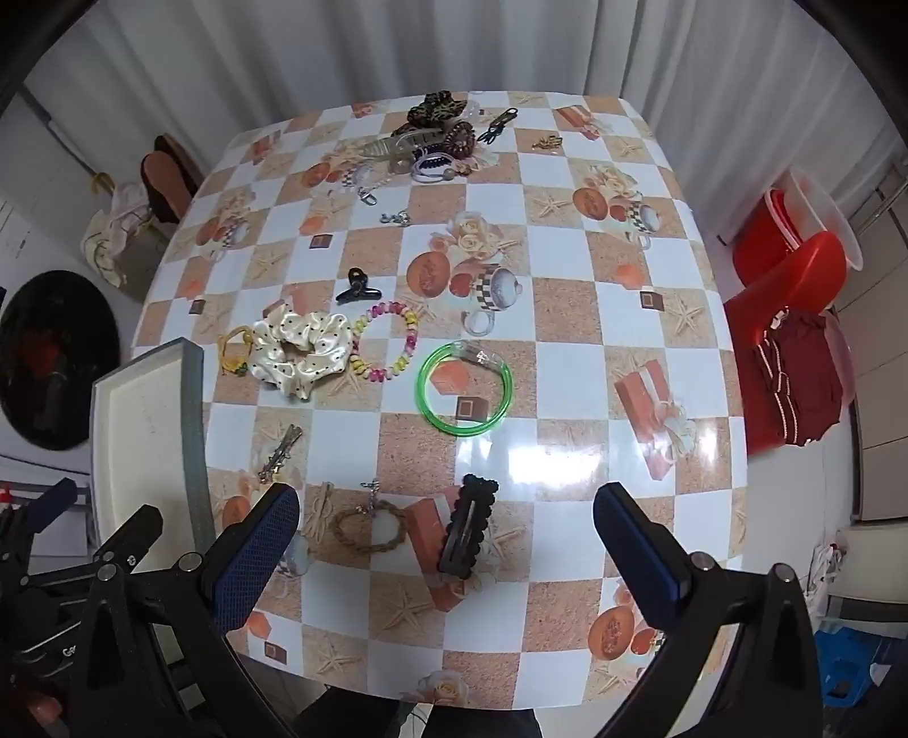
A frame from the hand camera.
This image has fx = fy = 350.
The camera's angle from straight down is 19°.
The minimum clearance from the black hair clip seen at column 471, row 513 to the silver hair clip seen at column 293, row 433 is 147mm.
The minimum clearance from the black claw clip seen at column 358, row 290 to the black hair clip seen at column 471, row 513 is 175mm.
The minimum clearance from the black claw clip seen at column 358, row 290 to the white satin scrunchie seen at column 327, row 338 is 18mm.
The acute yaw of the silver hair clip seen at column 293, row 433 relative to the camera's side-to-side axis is 55°.
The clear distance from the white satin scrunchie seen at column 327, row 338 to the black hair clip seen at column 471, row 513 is 134mm.
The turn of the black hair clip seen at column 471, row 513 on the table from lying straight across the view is 73°.
